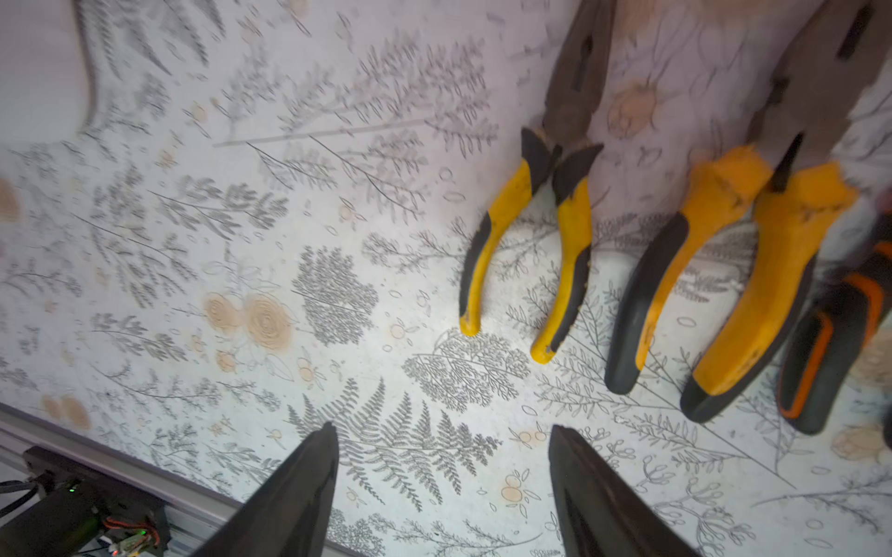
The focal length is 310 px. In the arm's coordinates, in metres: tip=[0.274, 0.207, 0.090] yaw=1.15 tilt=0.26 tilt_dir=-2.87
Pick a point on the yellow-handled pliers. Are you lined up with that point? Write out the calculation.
Yellow-handled pliers: pixel (559, 153)
Going straight down, the gripper lands at: (463, 336)
Error right in the picture ≈ 0.039 m
Error up in the picture ≈ 0.085 m
Picture right, in the arm's axes = (cos(yaw), sin(yaw)) = (cos(1.15), sin(1.15)) = (0.408, 0.913)
Picture up, in the arm's axes = (-sin(yaw), cos(yaw)) = (-0.913, 0.408)
Move = error right · picture right + error up · picture up = 0.039 · (0.408, 0.913) + 0.085 · (-0.913, 0.408) = (-0.062, 0.070) m
Target = tip + move = (0.274, 0.207) + (-0.062, 0.070) = (0.212, 0.277) m
Distance to move = √((-0.062)² + 0.070²) = 0.094 m
Lined up (within 0.02 m)? 0.094 ≥ 0.02, so no
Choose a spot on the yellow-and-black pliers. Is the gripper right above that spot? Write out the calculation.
Yellow-and-black pliers: pixel (782, 172)
Going straight down, the gripper lands at: (463, 336)
Error right in the picture ≈ 0.117 m
Error up in the picture ≈ 0.077 m
Picture right, in the arm's axes = (cos(yaw), sin(yaw)) = (cos(1.15), sin(1.15)) = (0.408, 0.913)
Picture up, in the arm's axes = (-sin(yaw), cos(yaw)) = (-0.913, 0.408)
Move = error right · picture right + error up · picture up = 0.117 · (0.408, 0.913) + 0.077 · (-0.913, 0.408) = (-0.023, 0.138) m
Target = tip + move = (0.274, 0.207) + (-0.023, 0.138) = (0.251, 0.345) m
Distance to move = √((-0.023)² + 0.138²) = 0.140 m
Lined up (within 0.02 m)? 0.140 ≥ 0.02, so no
